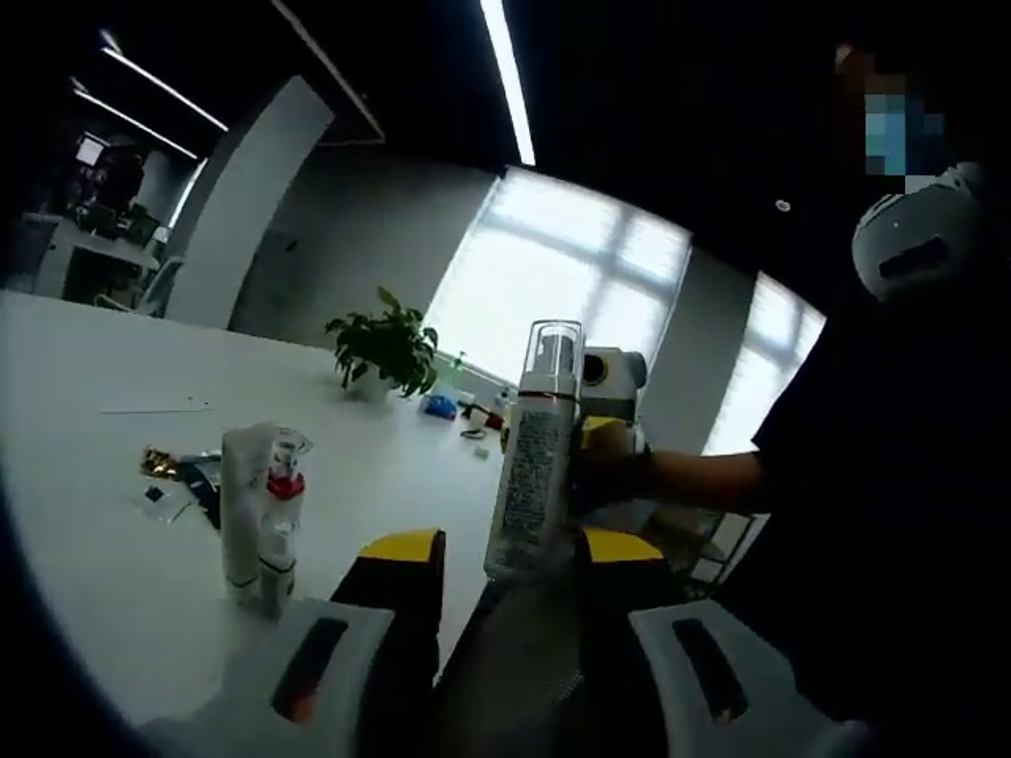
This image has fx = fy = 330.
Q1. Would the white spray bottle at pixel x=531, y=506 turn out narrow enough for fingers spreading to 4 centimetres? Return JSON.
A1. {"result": true}

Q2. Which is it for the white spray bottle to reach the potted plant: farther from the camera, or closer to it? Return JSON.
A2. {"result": "farther"}

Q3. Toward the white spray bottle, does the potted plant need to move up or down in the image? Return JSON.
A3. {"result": "down"}

